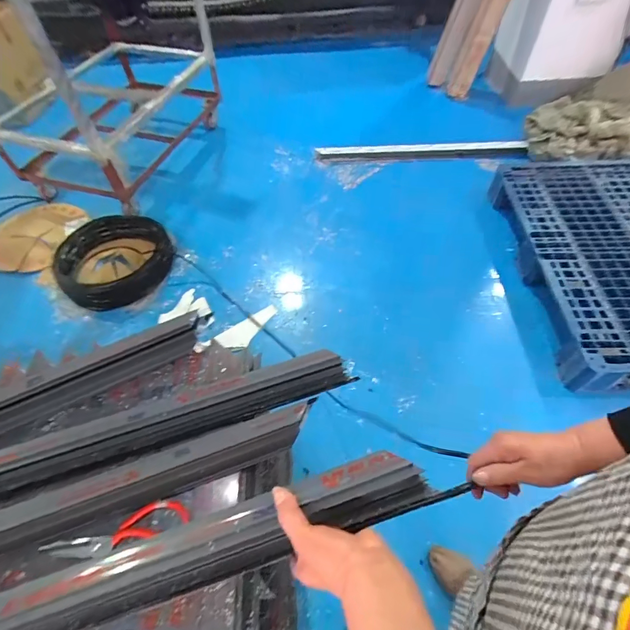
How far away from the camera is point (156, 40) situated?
1881 mm

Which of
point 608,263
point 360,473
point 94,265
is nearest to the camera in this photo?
point 360,473

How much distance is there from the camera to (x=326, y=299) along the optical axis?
1.544 meters

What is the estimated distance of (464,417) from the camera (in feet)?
3.980

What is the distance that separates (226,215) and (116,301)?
642 mm

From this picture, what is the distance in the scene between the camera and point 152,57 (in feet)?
6.401

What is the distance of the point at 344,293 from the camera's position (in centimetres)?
157.6

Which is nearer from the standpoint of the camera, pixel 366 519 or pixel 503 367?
pixel 366 519

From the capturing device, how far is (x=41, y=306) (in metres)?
1.834

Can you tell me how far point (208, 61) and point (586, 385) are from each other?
7.516ft

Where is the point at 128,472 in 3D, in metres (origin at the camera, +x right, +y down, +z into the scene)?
(-0.271, 0.229, 0.540)

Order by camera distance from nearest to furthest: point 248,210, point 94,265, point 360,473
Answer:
point 360,473, point 94,265, point 248,210

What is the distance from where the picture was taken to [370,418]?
1201mm

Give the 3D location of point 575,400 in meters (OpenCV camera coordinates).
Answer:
(0.855, 0.280, 1.217)

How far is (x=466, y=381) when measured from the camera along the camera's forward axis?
50.74 inches

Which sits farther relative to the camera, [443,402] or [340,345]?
[340,345]

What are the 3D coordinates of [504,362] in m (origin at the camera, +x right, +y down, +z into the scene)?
(0.665, 0.167, 1.300)

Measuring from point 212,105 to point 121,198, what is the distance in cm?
89.4

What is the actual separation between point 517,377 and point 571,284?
1.289 ft

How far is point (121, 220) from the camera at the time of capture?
168.1cm

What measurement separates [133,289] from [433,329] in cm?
120.0

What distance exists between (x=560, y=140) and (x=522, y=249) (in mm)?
683
